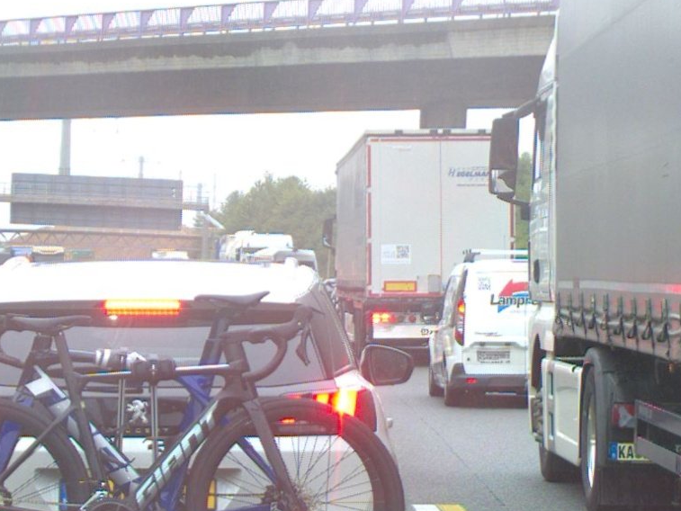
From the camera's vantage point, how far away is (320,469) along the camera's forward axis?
1012 cm

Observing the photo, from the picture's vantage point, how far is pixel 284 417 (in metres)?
9.63

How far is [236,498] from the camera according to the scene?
10.1 meters

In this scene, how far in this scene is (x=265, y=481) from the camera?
995cm

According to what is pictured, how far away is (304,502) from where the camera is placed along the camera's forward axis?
375 inches

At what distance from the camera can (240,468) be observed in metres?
9.52

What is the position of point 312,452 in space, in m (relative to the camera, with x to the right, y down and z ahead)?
(-0.09, 0.64, 10.10)

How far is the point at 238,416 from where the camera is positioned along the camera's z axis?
9422 mm

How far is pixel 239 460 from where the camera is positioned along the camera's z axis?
31.2 ft

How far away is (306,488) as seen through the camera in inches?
375

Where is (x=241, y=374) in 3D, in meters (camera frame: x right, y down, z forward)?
(-0.31, 0.37, 9.53)
